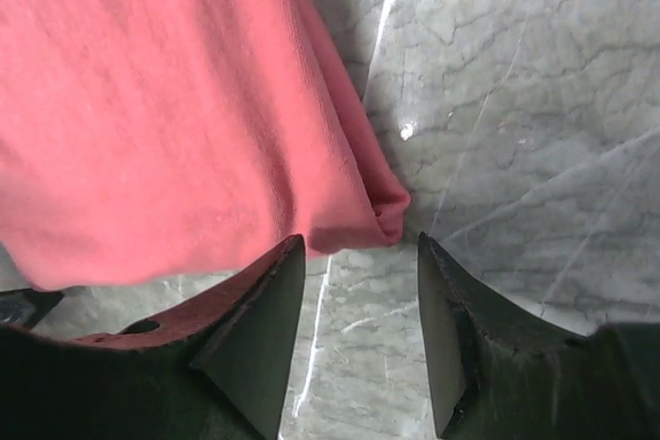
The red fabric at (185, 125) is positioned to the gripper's left.
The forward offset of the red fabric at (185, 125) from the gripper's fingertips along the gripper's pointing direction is 4 cm.
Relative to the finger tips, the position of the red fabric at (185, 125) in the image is higher.
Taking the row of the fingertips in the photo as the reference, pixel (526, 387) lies below it.
